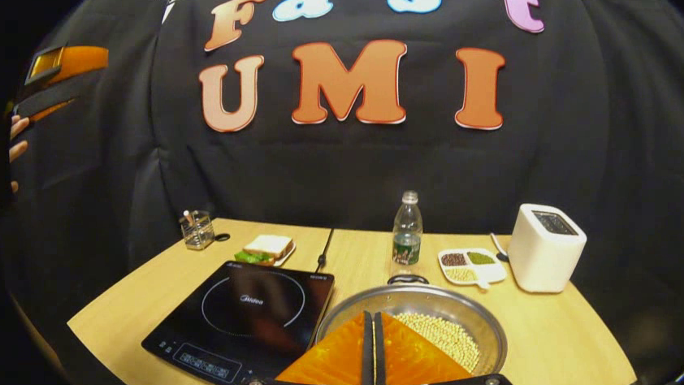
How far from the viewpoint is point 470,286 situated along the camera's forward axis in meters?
0.47

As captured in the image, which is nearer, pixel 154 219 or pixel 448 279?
pixel 448 279

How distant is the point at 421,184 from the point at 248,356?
0.67m

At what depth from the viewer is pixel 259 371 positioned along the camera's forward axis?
22.9cm

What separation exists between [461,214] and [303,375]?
783 millimetres

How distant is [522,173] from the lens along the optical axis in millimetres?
675

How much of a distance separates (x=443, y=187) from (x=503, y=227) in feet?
0.88

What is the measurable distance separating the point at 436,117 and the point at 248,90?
591 mm

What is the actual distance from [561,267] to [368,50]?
2.605 feet

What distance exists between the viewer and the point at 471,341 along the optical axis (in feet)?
0.97

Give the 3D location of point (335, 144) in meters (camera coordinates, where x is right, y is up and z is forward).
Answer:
(-0.020, 0.162, 0.758)

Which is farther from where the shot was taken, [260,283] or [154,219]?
[154,219]

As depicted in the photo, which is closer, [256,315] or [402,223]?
[256,315]

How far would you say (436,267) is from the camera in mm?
556

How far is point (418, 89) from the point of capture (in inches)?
26.49

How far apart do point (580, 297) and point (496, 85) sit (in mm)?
692

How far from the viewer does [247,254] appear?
548 millimetres

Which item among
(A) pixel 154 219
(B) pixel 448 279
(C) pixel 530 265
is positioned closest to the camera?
(C) pixel 530 265

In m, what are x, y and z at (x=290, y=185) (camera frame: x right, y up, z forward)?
(-0.165, 0.025, 0.819)

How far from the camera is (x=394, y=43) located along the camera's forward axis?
63.8 cm

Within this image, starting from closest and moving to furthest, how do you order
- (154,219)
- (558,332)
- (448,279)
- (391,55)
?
(558,332)
(448,279)
(391,55)
(154,219)

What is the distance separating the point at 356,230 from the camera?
30.42 inches

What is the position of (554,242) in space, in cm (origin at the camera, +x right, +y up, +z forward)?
(39.1, -10.3, 35.6)
